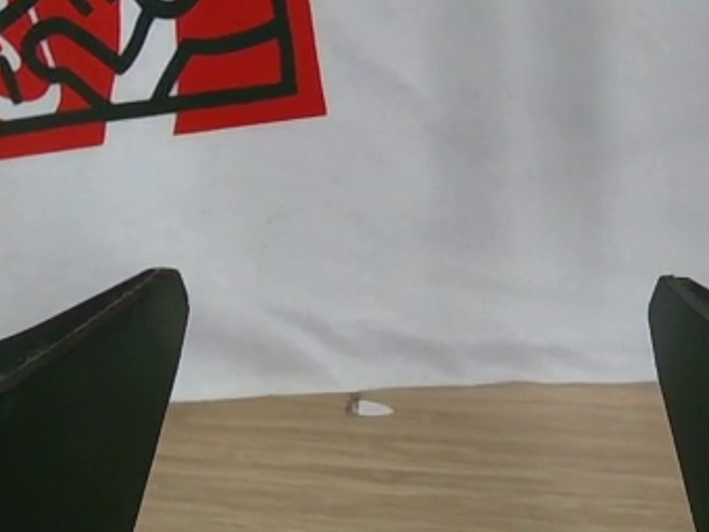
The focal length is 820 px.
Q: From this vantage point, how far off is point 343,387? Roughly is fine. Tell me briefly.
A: Point 343,387 lies at roughly 34 centimetres from the camera.
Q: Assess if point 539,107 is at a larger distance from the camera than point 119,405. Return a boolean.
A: true
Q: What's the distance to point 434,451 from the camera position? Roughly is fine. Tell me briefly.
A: The depth of point 434,451 is 34 centimetres.
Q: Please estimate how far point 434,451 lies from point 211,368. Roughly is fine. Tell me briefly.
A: The distance from point 434,451 to point 211,368 is 10 centimetres.
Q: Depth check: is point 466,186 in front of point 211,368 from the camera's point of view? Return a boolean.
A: true
